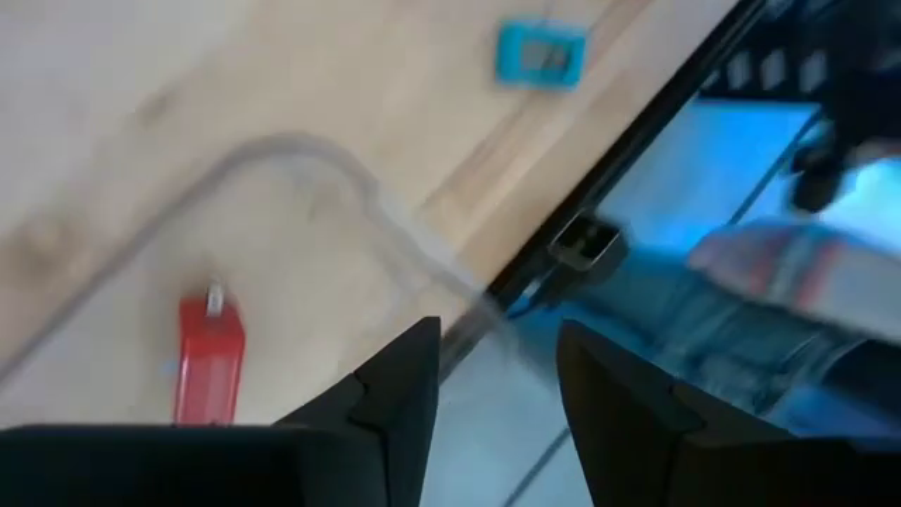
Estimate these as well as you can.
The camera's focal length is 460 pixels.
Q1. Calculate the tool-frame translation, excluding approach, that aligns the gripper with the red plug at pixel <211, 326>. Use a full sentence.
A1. To line the gripper up with the red plug at pixel <211, 326> in its own frame, it should move 13.4 cm to the left and 5.6 cm down.

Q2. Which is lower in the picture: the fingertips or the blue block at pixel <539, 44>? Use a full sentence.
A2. The fingertips are lower in the picture.

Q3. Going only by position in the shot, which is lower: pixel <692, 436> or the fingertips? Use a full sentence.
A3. In the shot, pixel <692, 436> appears lower than the fingertips.

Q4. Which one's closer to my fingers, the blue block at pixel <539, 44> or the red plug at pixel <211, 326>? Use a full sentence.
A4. Between the red plug at pixel <211, 326> and the blue block at pixel <539, 44>, the end-of-arm tool is nearest to the red plug.

